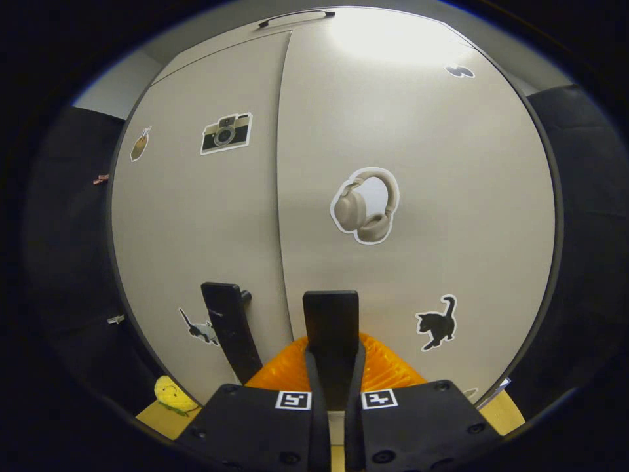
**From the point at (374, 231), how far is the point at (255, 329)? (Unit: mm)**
138 mm.

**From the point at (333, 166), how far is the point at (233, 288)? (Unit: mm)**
116 mm.

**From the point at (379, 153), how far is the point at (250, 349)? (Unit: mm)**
191 mm.

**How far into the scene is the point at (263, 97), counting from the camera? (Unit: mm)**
146 mm.

